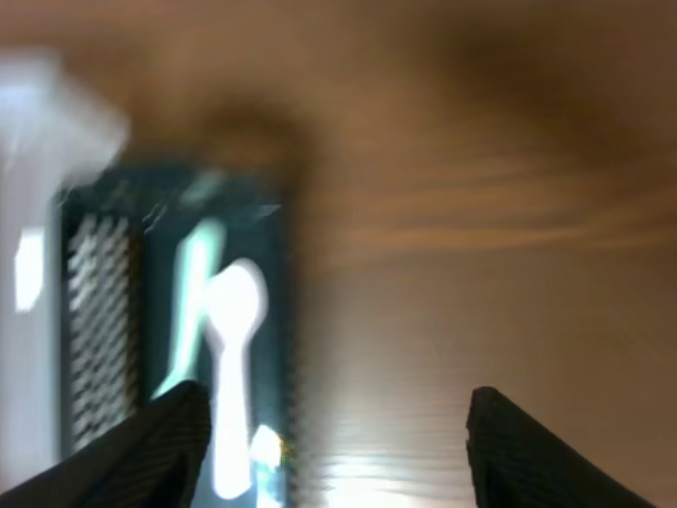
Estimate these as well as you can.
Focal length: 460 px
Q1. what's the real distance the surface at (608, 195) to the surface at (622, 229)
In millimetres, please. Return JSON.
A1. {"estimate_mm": 25}

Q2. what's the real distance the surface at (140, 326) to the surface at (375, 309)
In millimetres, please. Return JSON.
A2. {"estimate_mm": 174}

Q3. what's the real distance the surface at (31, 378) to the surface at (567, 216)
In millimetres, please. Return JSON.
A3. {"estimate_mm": 419}

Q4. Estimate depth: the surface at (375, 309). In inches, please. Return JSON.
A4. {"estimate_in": 12.9}

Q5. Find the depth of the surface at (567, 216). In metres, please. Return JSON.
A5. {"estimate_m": 0.316}

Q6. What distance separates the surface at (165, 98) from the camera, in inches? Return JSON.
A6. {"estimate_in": 13.7}

